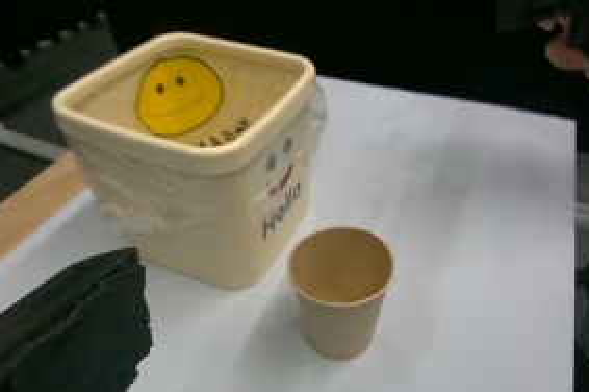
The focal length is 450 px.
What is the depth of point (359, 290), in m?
0.367
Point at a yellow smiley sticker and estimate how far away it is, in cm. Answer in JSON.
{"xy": [182, 88], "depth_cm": 42.9}
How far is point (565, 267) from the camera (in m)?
0.409
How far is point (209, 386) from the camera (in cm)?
33.1
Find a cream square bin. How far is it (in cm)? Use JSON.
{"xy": [200, 190], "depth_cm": 30.7}
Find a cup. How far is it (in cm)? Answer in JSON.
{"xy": [342, 265], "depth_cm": 35.4}
